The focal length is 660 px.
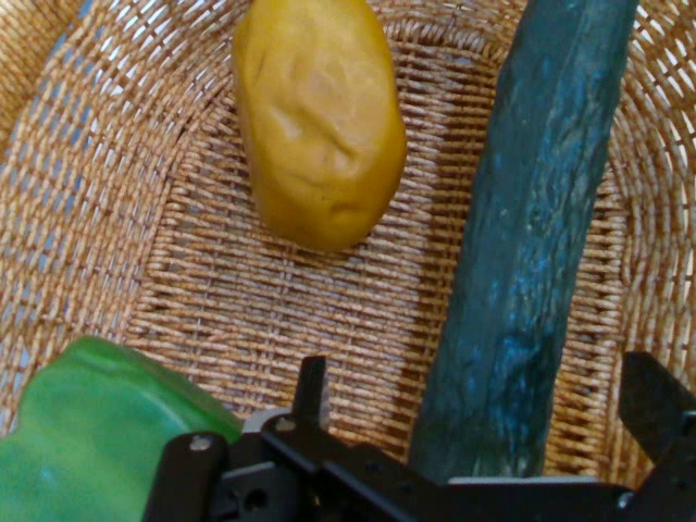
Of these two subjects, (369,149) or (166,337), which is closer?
(369,149)

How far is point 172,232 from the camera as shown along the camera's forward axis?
0.26m

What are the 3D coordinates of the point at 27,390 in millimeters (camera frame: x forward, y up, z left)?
(182, -36, 88)

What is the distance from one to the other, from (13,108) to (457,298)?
0.16 m

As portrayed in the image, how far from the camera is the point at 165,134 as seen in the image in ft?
0.85

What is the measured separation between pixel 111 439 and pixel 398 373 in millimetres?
100

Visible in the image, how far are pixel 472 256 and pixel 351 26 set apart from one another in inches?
3.18

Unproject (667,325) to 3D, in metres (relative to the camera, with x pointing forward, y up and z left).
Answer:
(0.220, -0.022, -0.106)

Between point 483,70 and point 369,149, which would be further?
point 483,70

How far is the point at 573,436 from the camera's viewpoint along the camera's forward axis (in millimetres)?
223

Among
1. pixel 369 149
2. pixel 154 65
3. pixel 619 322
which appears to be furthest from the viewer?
pixel 154 65

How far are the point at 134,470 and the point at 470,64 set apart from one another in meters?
0.19

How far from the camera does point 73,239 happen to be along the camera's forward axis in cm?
24.0

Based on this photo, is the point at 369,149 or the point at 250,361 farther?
the point at 250,361

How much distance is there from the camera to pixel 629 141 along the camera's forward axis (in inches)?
9.41

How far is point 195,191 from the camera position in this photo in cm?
25.9

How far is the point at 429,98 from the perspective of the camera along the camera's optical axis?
10.09 inches

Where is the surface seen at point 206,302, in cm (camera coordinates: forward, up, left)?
(24.7, -1.6, 5.3)

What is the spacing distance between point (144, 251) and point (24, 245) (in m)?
0.04

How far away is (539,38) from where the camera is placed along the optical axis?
7.29 inches

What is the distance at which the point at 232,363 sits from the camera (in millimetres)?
242

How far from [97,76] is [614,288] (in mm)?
199

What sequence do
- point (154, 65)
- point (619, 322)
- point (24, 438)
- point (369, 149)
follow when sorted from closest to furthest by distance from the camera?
1. point (24, 438)
2. point (369, 149)
3. point (619, 322)
4. point (154, 65)
